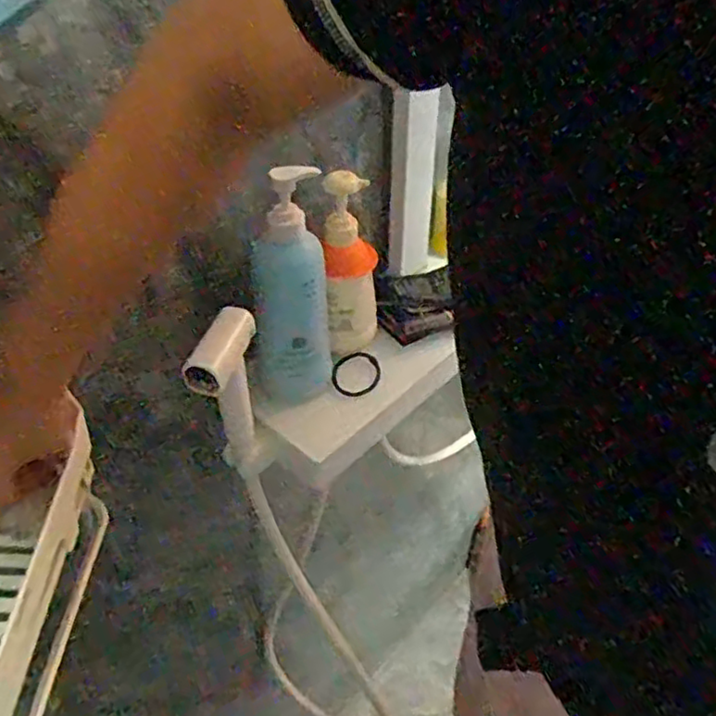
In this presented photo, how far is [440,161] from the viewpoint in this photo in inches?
29.53

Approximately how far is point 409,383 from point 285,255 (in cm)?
19.9

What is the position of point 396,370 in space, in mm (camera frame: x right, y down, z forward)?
(36, 8, 680)

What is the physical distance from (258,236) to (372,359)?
0.213 metres

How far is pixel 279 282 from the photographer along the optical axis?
1.835 feet

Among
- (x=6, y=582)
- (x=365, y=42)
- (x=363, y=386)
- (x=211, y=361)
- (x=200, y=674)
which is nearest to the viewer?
(x=365, y=42)

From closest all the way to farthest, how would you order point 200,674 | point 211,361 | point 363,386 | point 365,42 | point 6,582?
point 365,42
point 6,582
point 211,361
point 363,386
point 200,674

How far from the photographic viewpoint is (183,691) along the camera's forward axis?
101.5 centimetres

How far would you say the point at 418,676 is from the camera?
1608 mm

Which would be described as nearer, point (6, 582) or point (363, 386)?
point (6, 582)

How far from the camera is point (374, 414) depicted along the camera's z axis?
2.119 ft

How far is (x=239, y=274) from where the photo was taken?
53.7 centimetres

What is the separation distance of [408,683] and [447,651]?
0.380 feet

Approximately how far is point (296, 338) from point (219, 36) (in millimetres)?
271

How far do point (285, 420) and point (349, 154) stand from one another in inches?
10.77

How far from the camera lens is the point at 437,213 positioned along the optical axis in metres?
0.791

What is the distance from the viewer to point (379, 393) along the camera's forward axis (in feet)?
2.181

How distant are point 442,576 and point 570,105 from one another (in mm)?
1452

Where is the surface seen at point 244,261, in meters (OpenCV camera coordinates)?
(-0.096, -0.083, 0.534)

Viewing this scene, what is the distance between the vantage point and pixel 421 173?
0.740 m

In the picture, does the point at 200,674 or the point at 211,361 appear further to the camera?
the point at 200,674

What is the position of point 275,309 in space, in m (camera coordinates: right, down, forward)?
(-0.074, -0.046, 0.570)
